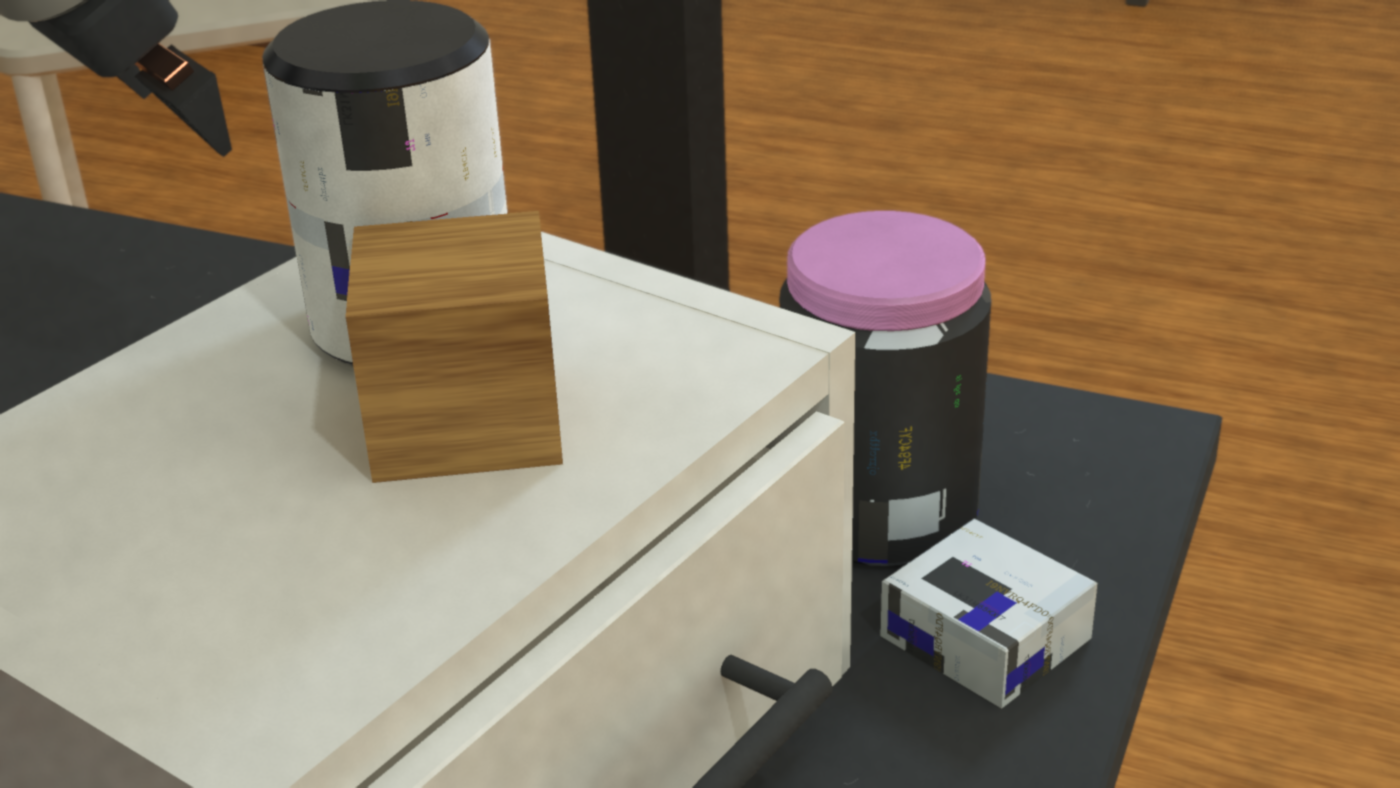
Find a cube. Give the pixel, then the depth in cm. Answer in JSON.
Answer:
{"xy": [453, 346], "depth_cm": 53.0}

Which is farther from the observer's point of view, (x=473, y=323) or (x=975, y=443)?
(x=975, y=443)

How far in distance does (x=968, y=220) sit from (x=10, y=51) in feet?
4.083

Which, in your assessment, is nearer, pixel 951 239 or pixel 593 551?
pixel 593 551

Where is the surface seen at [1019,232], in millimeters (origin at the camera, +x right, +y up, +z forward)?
(433, 219, 2386)

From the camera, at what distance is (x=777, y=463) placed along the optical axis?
0.587 m

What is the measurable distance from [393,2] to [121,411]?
0.167m

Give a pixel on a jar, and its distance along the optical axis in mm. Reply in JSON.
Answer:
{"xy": [904, 369], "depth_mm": 699}

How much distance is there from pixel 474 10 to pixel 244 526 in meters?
2.773

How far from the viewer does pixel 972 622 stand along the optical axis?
67.8 cm

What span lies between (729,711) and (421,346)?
0.171m

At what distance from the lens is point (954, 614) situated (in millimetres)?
683

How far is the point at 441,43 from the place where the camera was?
569 mm

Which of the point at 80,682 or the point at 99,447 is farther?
the point at 99,447

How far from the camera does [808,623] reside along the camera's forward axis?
63.3 cm

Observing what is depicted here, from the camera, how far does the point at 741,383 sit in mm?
595

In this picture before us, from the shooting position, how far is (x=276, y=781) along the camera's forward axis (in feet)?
1.450

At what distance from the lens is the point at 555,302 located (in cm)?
64.7

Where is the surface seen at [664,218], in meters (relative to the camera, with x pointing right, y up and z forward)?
(-0.042, 0.207, 2.076)
